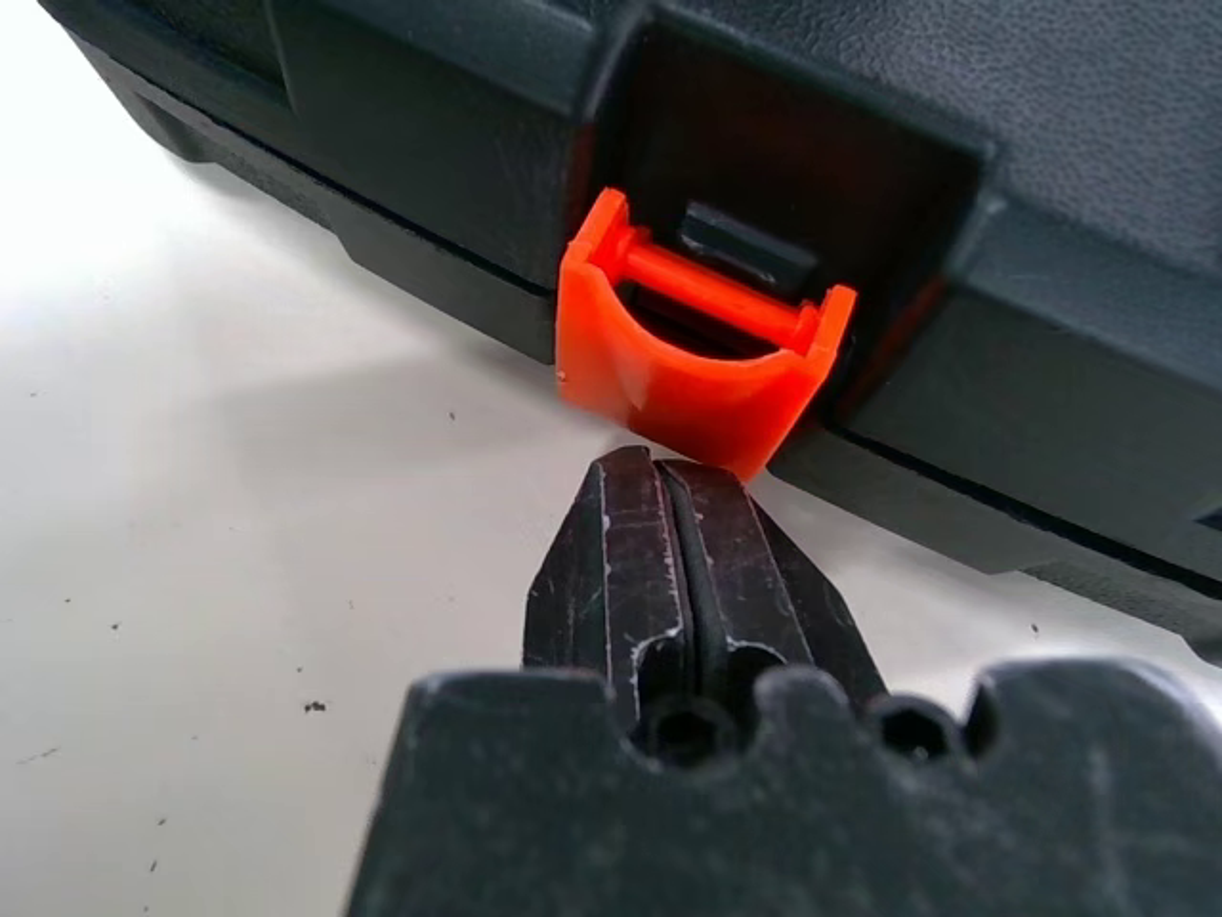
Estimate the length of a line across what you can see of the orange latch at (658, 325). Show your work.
Physical size ≈ 2.5 cm
Endpoints: (557, 283), (816, 392)
Size in the image = √((816 − 557)² + (392 − 283)²) = 281 px
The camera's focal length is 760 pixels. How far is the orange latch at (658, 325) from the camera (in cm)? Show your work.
Distance from the camera = focal length × physical size / size in the image = 760 × 2.5 / 281 = 6.8 cm
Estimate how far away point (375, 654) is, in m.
0.105
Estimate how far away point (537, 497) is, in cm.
11.5
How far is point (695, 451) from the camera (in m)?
0.085
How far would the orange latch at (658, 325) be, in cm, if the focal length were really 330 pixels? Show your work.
Distance from the camera = focal length × physical size / size in the image = 330 × 2.5 / 281 = 2.9 cm
